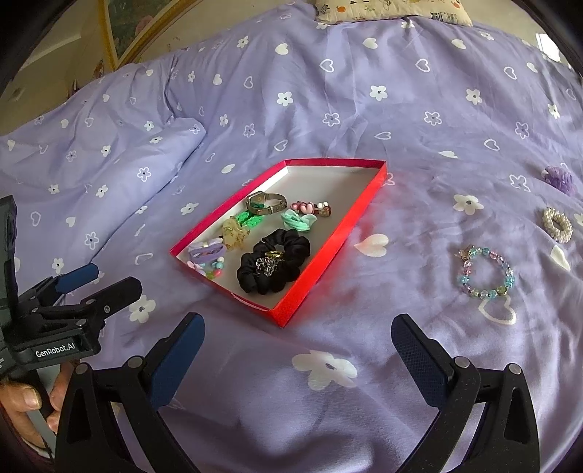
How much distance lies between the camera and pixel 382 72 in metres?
0.382

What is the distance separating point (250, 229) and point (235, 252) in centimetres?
4.7

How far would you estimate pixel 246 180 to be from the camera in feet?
1.438

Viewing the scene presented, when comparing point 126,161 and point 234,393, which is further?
point 126,161

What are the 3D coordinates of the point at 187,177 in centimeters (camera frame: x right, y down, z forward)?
(-31.4, -20.8, 57.0)

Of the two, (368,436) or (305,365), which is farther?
(305,365)

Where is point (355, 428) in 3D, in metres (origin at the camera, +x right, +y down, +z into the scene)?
(0.029, 0.087, 0.081)

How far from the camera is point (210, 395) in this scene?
0.119 meters

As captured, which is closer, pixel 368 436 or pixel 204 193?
pixel 368 436

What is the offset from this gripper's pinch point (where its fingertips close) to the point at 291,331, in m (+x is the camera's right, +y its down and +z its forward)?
(-0.005, 0.029, 0.042)

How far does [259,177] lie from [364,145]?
0.711 feet

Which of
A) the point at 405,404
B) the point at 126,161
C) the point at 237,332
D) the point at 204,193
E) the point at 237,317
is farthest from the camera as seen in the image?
the point at 126,161

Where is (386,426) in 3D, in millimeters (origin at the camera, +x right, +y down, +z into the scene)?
(43, 85, 76)

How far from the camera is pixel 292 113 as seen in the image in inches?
19.49

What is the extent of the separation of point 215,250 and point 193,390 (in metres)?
0.179

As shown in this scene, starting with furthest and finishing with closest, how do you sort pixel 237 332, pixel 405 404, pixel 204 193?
pixel 204 193, pixel 237 332, pixel 405 404

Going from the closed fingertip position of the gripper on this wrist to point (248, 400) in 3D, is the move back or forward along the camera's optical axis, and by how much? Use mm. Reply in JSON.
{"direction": "back", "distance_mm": 20}

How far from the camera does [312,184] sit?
36.7 cm

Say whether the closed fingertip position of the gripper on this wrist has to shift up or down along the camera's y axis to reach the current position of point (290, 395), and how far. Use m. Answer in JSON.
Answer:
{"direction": "down", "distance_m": 0.045}

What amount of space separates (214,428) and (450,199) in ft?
1.099

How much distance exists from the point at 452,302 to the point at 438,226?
10.2cm

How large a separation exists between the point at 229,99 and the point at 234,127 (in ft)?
0.328

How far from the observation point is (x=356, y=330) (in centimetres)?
15.4

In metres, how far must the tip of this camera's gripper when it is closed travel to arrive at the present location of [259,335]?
0.046

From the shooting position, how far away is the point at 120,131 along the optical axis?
0.540 m

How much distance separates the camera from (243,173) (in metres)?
0.470

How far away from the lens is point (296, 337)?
0.167 meters
